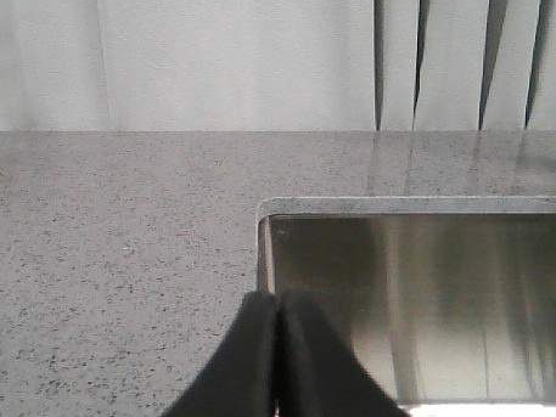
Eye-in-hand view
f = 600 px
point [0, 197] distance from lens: 474mm
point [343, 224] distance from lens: 475mm
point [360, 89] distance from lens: 612mm
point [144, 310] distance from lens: 337mm
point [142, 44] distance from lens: 586mm
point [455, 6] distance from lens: 575mm
